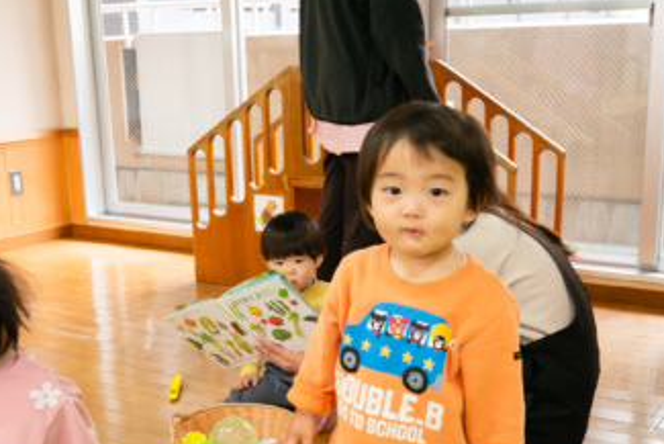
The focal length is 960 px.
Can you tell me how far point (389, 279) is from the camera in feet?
4.24

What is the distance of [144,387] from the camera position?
298cm

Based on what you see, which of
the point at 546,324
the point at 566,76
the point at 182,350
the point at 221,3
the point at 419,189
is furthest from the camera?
the point at 221,3

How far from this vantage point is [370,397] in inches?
49.6

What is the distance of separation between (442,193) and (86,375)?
2.16 meters

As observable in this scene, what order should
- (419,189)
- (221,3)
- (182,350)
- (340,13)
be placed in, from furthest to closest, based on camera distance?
(221,3), (182,350), (340,13), (419,189)

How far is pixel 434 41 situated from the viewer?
421 cm

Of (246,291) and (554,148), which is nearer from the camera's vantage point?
(246,291)

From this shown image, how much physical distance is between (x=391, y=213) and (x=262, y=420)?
138 centimetres

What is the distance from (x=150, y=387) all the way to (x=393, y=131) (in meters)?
1.95

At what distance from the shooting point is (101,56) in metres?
5.44

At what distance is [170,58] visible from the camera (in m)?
5.21

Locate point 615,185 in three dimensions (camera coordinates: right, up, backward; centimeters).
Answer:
(116, 14, -400)

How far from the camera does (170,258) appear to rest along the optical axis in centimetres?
494

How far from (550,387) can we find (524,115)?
216 cm

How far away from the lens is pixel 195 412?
250cm

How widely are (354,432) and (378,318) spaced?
16 cm

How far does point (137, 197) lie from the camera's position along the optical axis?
555 cm

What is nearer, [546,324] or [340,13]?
[546,324]

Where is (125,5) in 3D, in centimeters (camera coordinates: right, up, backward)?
(-112, 116, -532)

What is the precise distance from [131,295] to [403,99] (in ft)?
6.18

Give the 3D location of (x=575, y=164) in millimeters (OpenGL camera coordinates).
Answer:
(1011, 231, -4085)

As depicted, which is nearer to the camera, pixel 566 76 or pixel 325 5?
pixel 325 5
